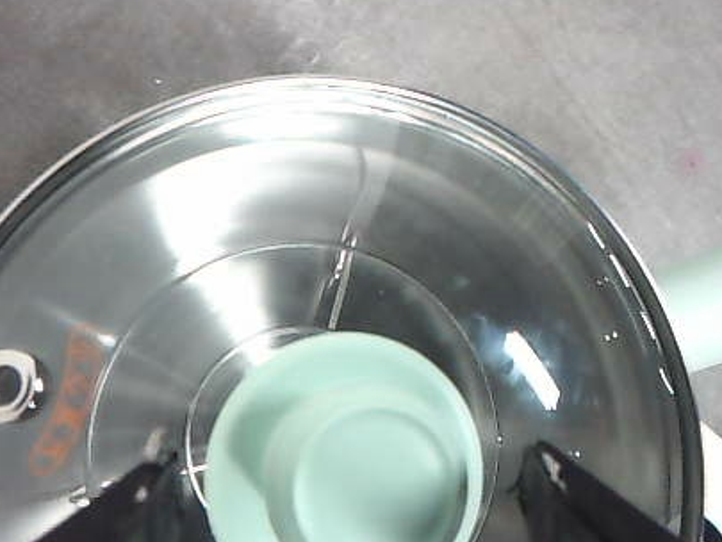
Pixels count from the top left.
closer to viewer the spot at (637, 8) vs the spot at (382, 346): The spot at (382, 346).
closer: the spot at (289, 334) or the spot at (571, 164): The spot at (289, 334).
nearest pick (the spot at (631, 471), the spot at (387, 480)): The spot at (387, 480).
range to the spot at (116, 154): 16.3 centimetres.
distance from the spot at (116, 154) to the spot at (382, 346): 7.3 centimetres.
